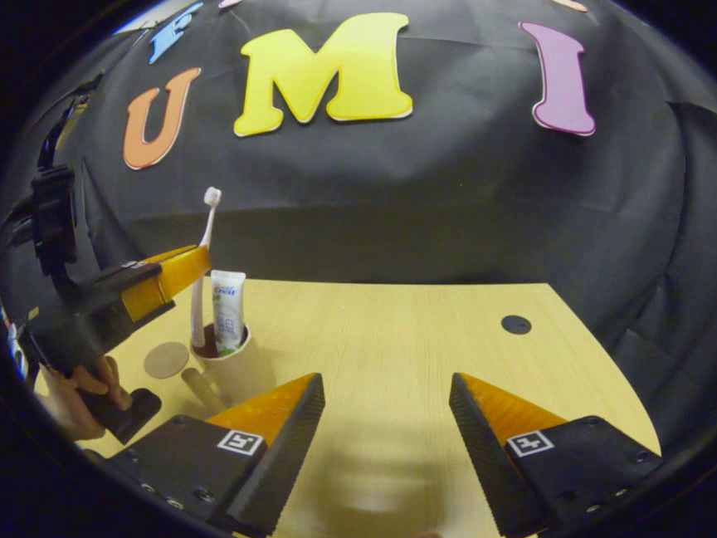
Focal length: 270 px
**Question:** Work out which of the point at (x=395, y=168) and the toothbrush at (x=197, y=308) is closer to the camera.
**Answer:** The toothbrush at (x=197, y=308).

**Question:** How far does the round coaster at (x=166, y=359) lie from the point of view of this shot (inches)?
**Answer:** 13.5 in.

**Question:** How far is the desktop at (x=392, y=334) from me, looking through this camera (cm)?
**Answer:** 40.4 cm.

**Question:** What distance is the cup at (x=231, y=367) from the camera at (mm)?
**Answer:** 243 mm.

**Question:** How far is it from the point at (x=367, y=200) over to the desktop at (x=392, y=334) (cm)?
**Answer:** 26.2 cm.

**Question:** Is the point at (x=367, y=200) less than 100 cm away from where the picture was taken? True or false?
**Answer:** True.

